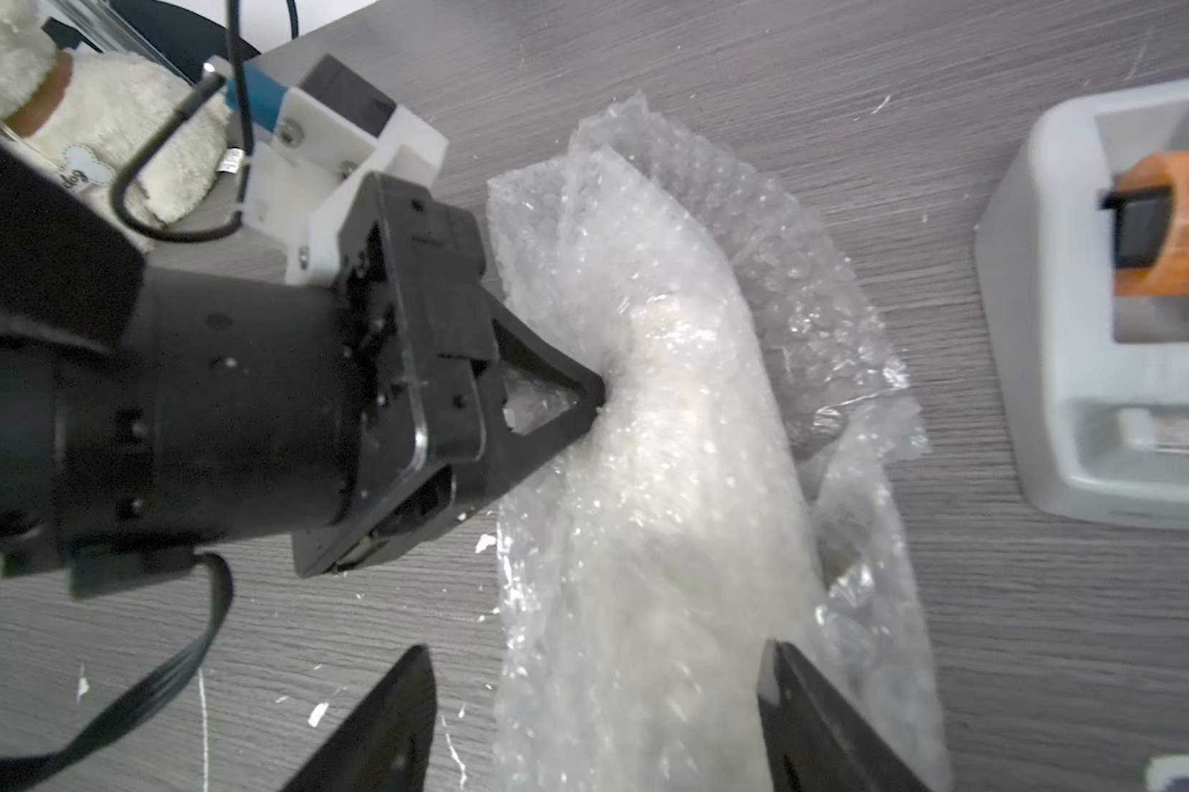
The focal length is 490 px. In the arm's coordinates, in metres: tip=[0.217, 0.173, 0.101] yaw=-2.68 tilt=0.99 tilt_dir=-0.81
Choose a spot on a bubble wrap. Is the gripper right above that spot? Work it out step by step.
Bubble wrap: at (659, 542)
Going straight down, the gripper lands at: (655, 662)
Offset right in the picture ≈ 0.002 m
Offset up in the picture ≈ 0.026 m
Picture right, in the arm's axes = (cos(yaw), sin(yaw)) = (cos(-2.68), sin(-2.68)) = (-0.895, -0.445)
Picture up, in the arm's axes = (-sin(yaw), cos(yaw)) = (0.445, -0.895)
Move = offset right · picture right + offset up · picture up = 0.002 · (-0.895, -0.445) + 0.026 · (0.445, -0.895) = (0.010, -0.024) m
Target = tip + move = (0.217, 0.173) + (0.010, -0.024) = (0.227, 0.149) m
Distance to move = √(0.010² + (-0.024)²) = 0.026 m
Lined up (within 0.02 m)? 0.026 ≥ 0.02, so no
